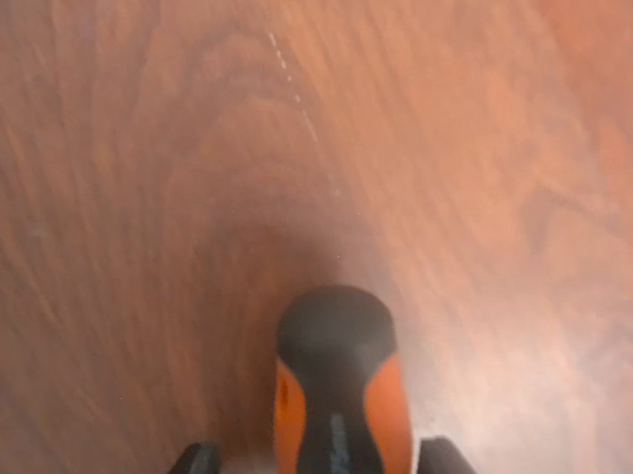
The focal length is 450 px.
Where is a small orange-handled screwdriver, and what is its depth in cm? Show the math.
Position in the image: (343, 432)
Opposite edges: (275, 438), (411, 438)
Size in the image = 411 - 275 = 136 px
Actual size ≈ 2.6 cm
Depth = focal length * actual size / size in the image = 450 * 2.6 / 136 = 8.6 cm
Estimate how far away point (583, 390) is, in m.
0.121
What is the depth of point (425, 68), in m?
0.110
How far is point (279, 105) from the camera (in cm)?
10.5
